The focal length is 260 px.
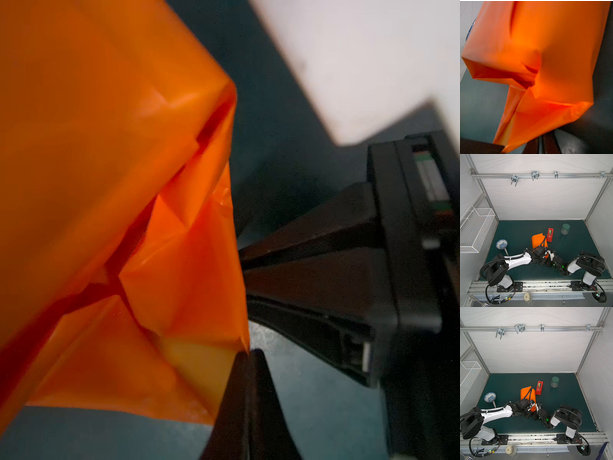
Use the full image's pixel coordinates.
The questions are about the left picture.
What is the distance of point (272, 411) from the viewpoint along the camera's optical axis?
7.0 cm

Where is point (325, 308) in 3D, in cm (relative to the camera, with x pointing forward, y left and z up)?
(7.7, -2.9, -2.2)

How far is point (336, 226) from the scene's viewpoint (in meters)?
0.087

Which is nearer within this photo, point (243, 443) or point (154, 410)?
point (243, 443)

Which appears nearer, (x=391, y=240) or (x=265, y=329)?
(x=391, y=240)

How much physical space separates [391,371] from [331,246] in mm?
43

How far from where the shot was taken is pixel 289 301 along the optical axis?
0.290 feet

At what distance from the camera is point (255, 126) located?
125mm

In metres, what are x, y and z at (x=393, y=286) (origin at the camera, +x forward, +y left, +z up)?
(0.066, -0.044, -0.014)

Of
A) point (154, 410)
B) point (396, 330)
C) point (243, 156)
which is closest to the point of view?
point (396, 330)

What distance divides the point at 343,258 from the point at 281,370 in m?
0.086

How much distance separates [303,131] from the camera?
12.5 centimetres

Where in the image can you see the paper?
(43, 198)

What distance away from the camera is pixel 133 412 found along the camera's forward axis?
0.341 ft

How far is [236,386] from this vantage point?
0.079 meters

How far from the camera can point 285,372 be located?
5.45 inches

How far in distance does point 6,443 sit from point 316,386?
0.481 ft

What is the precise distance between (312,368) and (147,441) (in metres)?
0.089
